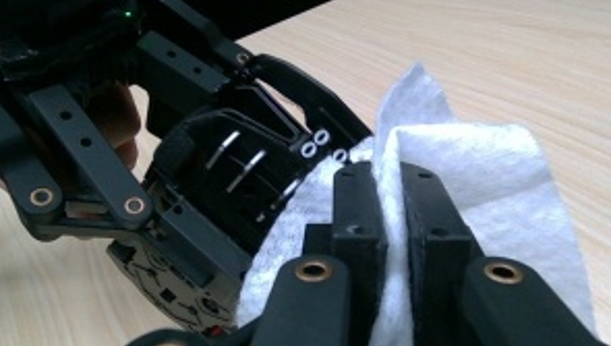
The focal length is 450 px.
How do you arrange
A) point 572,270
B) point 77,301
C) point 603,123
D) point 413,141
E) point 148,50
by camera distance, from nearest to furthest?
point 572,270 < point 413,141 < point 148,50 < point 77,301 < point 603,123

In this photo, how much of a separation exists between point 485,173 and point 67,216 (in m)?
0.118

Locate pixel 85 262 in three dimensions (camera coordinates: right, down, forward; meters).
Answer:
(-0.131, 0.053, 0.279)

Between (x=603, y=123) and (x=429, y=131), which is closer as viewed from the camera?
(x=429, y=131)

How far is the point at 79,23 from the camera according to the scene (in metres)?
0.144

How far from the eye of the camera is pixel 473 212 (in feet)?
0.403

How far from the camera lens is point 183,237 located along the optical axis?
13.0cm

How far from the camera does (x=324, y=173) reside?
0.398 feet

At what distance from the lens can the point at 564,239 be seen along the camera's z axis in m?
0.108

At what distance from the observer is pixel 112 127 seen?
0.581 feet

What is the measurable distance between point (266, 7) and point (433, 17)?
1.771 ft

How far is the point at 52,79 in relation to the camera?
14.0cm

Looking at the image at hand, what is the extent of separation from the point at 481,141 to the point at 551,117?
0.205m

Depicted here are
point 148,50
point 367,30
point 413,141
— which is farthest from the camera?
point 367,30

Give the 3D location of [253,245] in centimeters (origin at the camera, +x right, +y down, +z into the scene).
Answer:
(-1.5, 2.2, 13.8)

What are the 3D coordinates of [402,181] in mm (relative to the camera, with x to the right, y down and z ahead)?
(21, 2, 96)

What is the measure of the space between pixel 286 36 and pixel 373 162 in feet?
1.397

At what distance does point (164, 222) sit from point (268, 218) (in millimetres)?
30

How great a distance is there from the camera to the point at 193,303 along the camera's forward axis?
16.0 centimetres

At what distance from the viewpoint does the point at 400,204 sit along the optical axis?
0.091 meters

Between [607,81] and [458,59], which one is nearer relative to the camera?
[607,81]

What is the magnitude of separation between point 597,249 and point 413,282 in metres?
0.179

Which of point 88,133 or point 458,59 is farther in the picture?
point 458,59
